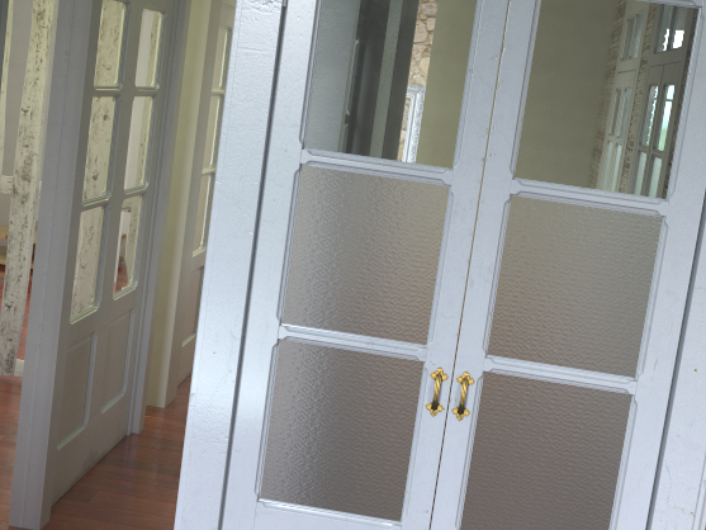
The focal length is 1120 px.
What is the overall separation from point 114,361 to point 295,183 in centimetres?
255

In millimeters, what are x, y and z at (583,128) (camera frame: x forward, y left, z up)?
(2598, -538, 318)

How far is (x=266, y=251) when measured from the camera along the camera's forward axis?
8.90ft

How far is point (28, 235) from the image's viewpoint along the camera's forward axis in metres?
5.78

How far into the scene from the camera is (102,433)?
492 cm

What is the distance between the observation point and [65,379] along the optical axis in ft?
14.3

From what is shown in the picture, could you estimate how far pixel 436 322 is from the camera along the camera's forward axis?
106 inches

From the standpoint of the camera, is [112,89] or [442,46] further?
[112,89]

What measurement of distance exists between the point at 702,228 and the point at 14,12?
7785mm

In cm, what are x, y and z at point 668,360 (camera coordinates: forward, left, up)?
(264, -74, -23)

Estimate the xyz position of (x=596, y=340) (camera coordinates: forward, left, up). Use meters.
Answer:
(2.67, -0.58, -0.18)

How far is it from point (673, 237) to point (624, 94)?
352 millimetres

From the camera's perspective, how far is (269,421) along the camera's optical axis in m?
2.79

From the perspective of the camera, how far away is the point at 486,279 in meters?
2.66

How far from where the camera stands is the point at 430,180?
265 centimetres

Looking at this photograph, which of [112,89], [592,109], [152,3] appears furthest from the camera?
[152,3]

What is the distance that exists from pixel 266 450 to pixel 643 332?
962mm

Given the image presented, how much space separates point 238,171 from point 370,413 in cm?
67

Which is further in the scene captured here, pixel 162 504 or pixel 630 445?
pixel 162 504

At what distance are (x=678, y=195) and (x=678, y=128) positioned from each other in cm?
16

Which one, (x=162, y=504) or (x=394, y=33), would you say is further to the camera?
(x=162, y=504)

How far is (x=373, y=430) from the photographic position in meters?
2.77

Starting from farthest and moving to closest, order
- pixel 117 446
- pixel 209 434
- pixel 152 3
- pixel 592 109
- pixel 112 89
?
pixel 117 446
pixel 152 3
pixel 112 89
pixel 209 434
pixel 592 109
